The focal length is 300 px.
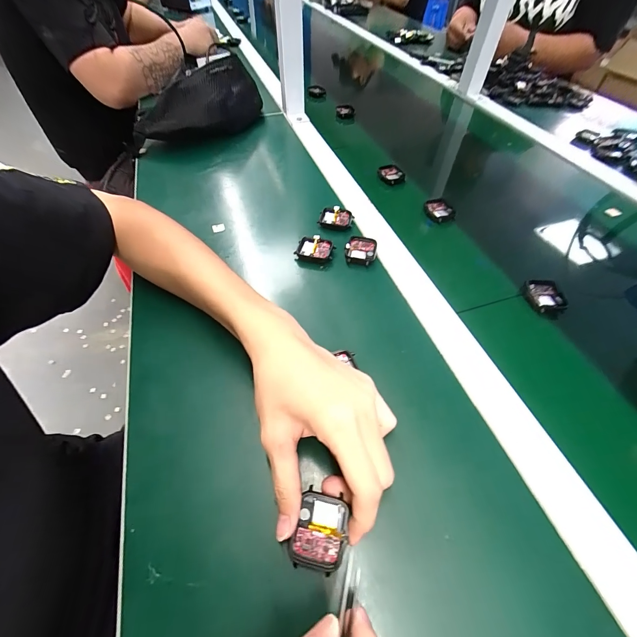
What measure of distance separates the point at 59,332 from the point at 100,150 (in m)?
0.738

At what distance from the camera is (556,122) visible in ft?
2.333

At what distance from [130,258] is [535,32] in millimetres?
1200

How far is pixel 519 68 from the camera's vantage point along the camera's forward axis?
0.725 m

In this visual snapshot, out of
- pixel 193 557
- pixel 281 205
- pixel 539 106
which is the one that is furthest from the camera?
pixel 539 106

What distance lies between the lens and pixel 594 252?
0.638m

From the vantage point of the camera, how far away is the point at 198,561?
0.689 feet

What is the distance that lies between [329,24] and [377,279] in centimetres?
162.2

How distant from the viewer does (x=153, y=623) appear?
192mm

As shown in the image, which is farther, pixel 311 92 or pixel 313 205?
pixel 311 92

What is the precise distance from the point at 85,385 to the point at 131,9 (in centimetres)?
128.2

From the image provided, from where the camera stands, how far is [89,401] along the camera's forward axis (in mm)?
1040

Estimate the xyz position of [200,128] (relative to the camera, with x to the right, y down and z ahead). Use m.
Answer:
(-0.199, -0.321, 0.515)

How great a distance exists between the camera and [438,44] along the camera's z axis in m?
1.006

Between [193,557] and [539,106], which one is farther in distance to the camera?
[539,106]

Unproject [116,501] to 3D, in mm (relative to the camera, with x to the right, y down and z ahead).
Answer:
(-265, 239, 398)

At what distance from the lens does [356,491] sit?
0.192 metres

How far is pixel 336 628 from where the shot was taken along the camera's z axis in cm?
16.1

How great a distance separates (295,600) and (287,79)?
0.900 meters

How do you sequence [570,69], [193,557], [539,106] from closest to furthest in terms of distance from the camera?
[193,557] → [539,106] → [570,69]

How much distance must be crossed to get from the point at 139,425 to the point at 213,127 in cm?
48.3

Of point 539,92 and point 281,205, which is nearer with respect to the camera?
point 281,205

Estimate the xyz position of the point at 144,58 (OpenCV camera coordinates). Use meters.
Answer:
(-0.408, -0.608, 0.713)
